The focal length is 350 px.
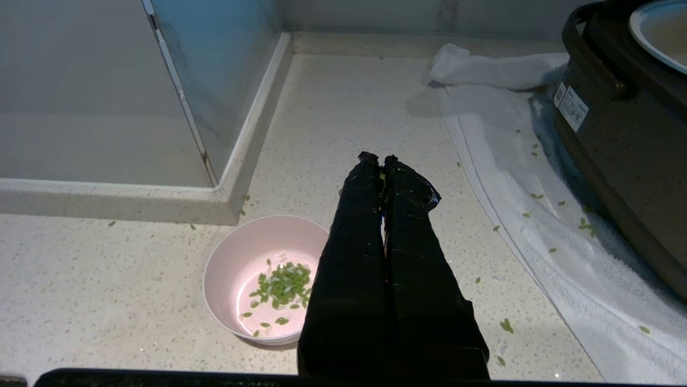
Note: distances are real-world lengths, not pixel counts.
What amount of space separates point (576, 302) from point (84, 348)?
438 mm

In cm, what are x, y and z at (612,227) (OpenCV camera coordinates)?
(28.5, 3.1, 37.6)

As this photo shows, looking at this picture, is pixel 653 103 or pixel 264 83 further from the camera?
pixel 264 83

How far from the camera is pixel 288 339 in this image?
283 mm

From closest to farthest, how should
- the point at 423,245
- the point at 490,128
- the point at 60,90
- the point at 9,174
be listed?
the point at 423,245 < the point at 60,90 < the point at 9,174 < the point at 490,128

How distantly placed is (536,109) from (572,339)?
34.8 cm

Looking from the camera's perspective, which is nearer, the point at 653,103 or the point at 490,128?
the point at 653,103

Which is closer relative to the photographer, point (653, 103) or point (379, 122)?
point (653, 103)

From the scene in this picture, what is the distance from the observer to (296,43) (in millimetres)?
638

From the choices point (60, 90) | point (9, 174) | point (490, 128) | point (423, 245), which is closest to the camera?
point (423, 245)

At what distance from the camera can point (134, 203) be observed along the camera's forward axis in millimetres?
366

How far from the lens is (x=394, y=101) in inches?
21.52

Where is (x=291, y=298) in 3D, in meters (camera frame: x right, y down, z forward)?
(-0.051, 0.090, 0.319)

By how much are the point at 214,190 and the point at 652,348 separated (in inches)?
16.64

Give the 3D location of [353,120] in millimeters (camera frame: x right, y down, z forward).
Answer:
(9, -114, 513)

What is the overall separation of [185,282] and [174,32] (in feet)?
0.726

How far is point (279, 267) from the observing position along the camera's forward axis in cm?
34.3

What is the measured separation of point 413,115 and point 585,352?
358 mm

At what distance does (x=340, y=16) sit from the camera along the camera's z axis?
2.015ft

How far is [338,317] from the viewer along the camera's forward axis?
0.229 feet

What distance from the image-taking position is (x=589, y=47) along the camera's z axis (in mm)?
357

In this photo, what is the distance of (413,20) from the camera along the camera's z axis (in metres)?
0.614

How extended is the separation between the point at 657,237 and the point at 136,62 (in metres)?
0.456
